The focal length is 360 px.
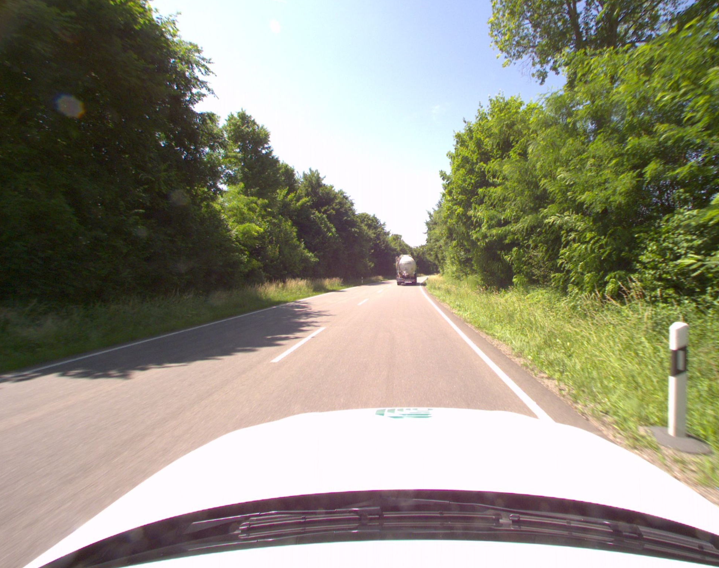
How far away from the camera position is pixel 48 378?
19.9 feet

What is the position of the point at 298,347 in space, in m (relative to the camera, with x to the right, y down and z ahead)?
(-1.25, 1.32, 7.86)

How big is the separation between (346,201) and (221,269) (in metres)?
38.5

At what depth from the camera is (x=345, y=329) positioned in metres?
10.1

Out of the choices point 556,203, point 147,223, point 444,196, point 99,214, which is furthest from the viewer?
point 444,196

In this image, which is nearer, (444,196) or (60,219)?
(60,219)

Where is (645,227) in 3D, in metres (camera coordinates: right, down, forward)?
(6.92, -1.34, 7.84)

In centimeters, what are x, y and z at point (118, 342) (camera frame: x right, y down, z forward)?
(-558, 133, 915)

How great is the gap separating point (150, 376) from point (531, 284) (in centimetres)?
1473

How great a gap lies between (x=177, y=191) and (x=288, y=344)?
12.0 meters

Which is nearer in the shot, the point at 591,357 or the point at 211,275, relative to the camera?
the point at 591,357

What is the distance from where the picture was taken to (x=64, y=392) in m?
5.35

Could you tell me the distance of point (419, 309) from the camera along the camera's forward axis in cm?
1535

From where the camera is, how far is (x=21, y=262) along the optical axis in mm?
10799

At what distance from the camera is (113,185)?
14772 millimetres

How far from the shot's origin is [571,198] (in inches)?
368

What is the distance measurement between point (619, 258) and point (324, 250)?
38599 millimetres

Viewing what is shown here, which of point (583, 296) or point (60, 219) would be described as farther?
point (60, 219)

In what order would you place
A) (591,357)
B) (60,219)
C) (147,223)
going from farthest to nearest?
1. (147,223)
2. (60,219)
3. (591,357)

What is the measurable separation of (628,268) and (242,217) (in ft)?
81.6

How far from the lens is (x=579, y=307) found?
904cm

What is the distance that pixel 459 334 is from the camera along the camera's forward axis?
8.80 metres

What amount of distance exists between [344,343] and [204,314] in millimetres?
8522
